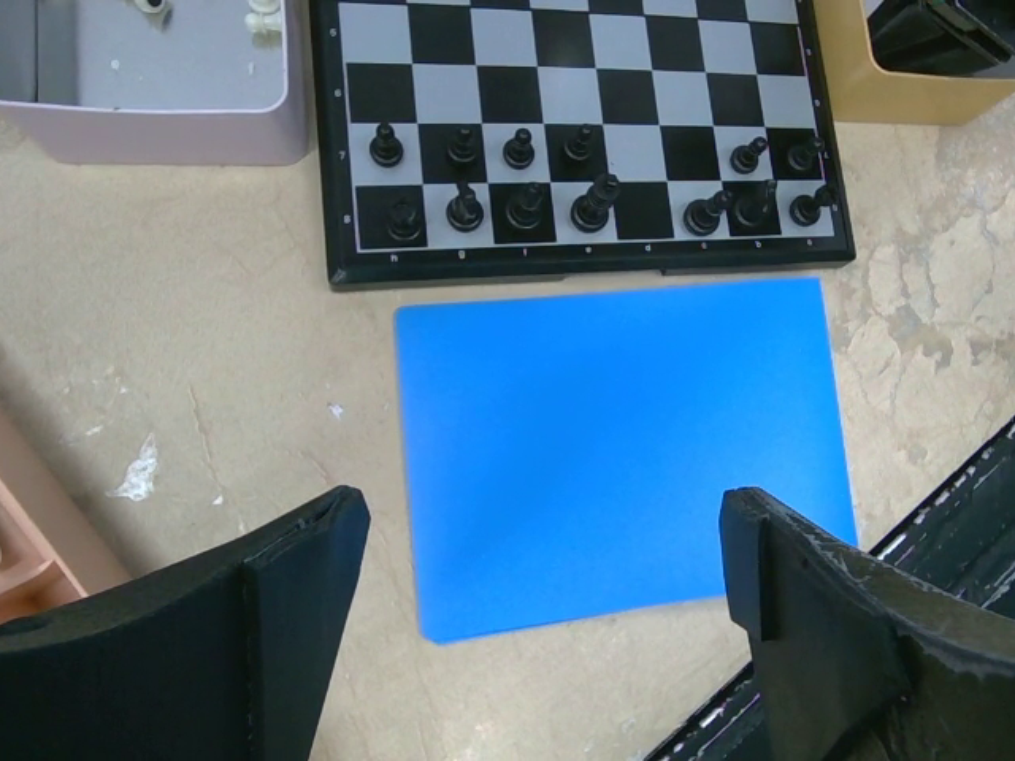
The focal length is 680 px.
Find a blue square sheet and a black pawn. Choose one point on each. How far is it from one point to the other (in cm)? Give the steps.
Blue square sheet: pixel (608, 405), depth ≈ 34.5 cm
Black pawn: pixel (387, 149), depth ≈ 32.2 cm
Difference in the image plane ≈ 16.1 cm
Depth difference = 34.5 − 32.2 = 2.3 cm
Distance = √(difference in the image plane² + depth difference²) = √(16.1² + 2.3²) = 16.3 cm
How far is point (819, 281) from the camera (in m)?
0.37
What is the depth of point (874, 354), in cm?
39.5
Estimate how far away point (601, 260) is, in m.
0.34
